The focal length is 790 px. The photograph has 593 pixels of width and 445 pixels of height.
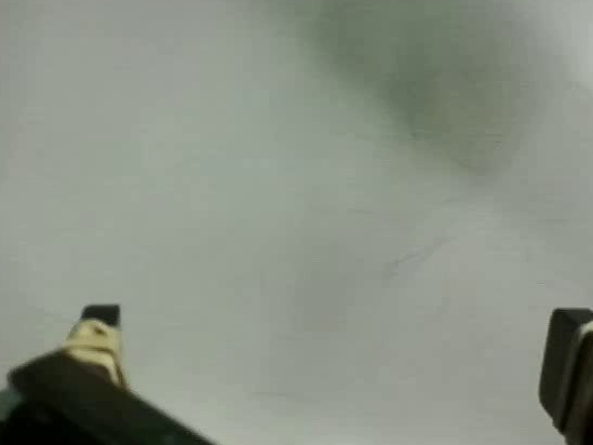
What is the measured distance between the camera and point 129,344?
438 millimetres

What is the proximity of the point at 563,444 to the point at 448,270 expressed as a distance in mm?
143

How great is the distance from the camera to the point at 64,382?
0.11 meters

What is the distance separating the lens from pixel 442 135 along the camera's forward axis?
39.5cm

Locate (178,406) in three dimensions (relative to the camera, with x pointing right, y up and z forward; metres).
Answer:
(-0.069, -0.108, 0.461)

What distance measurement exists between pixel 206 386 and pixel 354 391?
0.279ft

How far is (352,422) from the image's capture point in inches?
18.70

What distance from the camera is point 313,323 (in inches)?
17.34

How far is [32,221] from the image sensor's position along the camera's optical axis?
399 millimetres

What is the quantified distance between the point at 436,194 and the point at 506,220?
3.9 centimetres

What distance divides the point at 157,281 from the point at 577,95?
0.23 metres

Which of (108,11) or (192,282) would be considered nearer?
(108,11)

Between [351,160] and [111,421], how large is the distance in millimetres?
301

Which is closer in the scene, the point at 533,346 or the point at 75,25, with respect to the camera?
the point at 75,25

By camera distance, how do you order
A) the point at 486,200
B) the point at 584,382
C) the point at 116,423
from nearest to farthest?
the point at 116,423, the point at 584,382, the point at 486,200

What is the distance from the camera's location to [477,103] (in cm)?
38.9

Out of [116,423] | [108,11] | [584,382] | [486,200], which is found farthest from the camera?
[486,200]

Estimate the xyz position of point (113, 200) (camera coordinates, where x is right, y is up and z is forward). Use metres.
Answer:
(-0.093, 0.011, 0.397)

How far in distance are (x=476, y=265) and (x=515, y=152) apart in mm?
64

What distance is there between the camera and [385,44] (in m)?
0.37

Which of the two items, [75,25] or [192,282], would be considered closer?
[75,25]

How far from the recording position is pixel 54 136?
0.38 metres

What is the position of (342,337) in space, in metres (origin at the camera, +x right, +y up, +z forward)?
(0.025, -0.064, 0.446)
